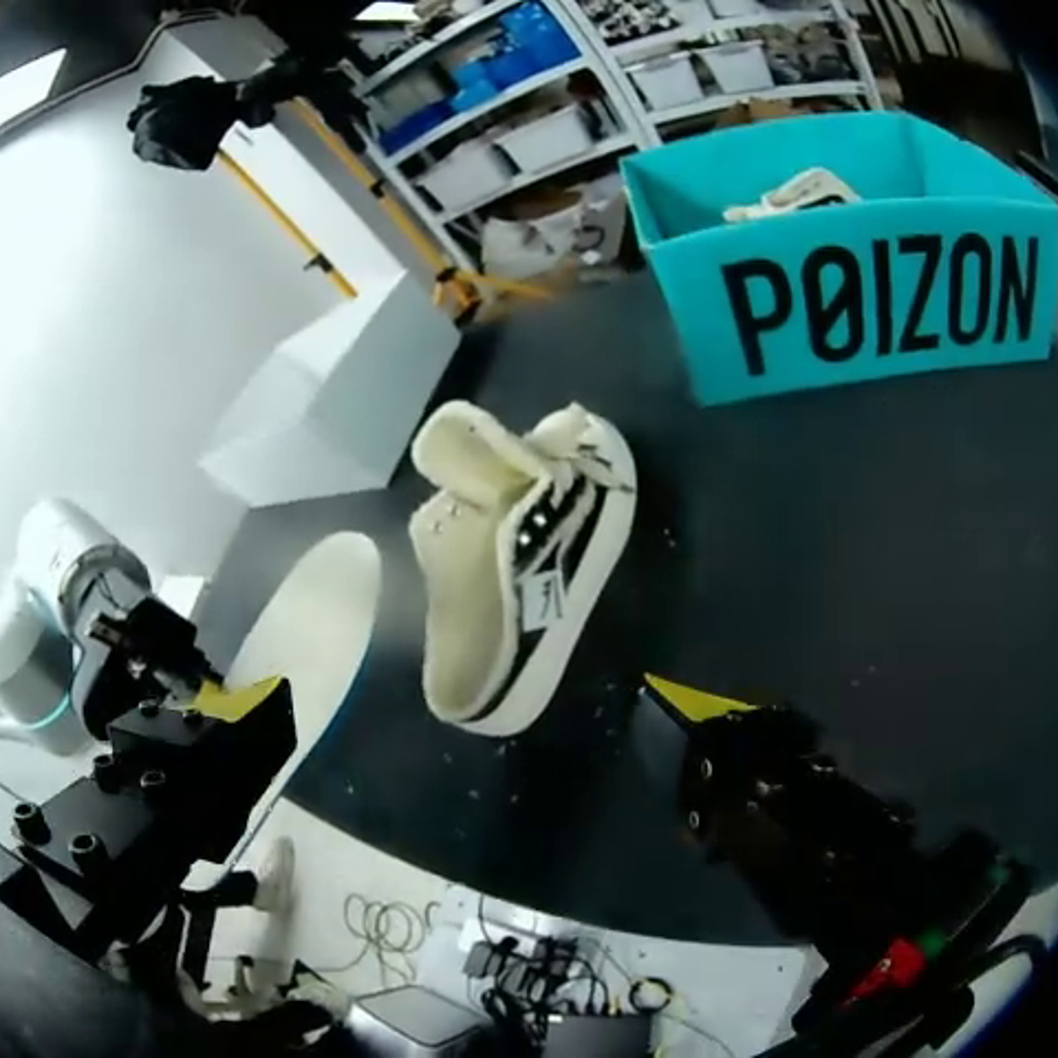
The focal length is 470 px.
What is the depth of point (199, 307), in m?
1.457
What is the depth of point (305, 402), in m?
0.864
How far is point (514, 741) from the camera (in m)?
0.291
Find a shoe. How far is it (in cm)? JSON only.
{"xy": [521, 554], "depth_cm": 27.2}
